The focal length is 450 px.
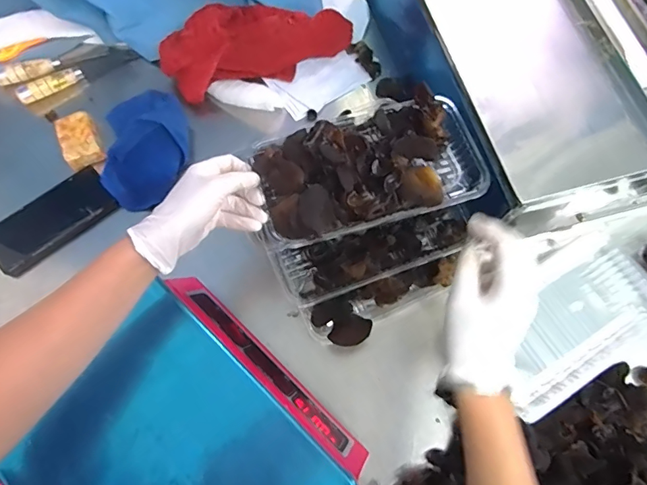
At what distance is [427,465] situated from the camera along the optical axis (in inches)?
20.00

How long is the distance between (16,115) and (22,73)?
0.336 ft

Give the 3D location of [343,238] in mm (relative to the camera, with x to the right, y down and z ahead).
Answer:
(23, -4, 504)

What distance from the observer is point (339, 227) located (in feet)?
1.45

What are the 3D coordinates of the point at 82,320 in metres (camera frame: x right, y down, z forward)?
(-0.193, 0.062, 0.357)

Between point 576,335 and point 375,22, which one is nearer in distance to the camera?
point 576,335

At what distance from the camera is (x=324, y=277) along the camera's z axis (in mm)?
505

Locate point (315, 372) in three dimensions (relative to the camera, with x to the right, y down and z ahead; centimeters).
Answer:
(-1.0, 17.0, 58.3)

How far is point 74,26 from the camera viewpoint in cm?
71.5

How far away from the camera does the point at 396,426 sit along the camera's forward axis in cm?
54.0

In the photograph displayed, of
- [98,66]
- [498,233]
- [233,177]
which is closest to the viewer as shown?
[498,233]

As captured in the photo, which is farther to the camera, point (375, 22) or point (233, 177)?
point (375, 22)

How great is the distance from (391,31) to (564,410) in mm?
598

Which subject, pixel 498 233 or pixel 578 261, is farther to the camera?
pixel 578 261

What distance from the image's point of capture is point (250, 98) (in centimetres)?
67.3

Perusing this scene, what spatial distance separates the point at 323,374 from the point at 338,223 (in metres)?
0.24

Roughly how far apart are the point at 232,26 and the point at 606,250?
1.976 ft

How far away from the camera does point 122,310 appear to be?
1.263 ft

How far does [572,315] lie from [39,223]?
69.4 centimetres

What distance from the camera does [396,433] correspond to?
1.761 ft

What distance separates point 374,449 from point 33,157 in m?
0.73

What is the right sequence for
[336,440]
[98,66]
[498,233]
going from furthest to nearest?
[98,66], [336,440], [498,233]

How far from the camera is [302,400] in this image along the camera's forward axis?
0.49m
